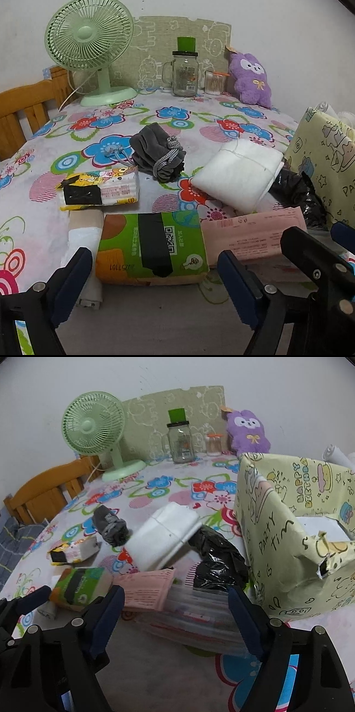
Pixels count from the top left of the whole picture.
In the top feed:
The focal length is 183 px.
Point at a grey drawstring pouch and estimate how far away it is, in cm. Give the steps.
Position in the image: (156, 153)
Endpoints: (133, 135), (181, 171)
Size in the image = sqrt((181 - 133)**2 + (171 - 135)**2) = 60 px
True size ~ 6.2 cm
Distance = focal length * true size / size in the image = 183 * 6.2 / 60 = 18.9 cm
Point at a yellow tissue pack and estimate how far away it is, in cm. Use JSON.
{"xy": [99, 186], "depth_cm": 14.8}
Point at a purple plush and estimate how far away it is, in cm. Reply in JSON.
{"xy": [250, 79], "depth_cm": 41.3}
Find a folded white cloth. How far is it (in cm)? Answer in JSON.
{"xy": [239, 174], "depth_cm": 15.9}
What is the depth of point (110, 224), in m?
0.131
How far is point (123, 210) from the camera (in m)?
0.171
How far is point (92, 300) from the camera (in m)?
0.103
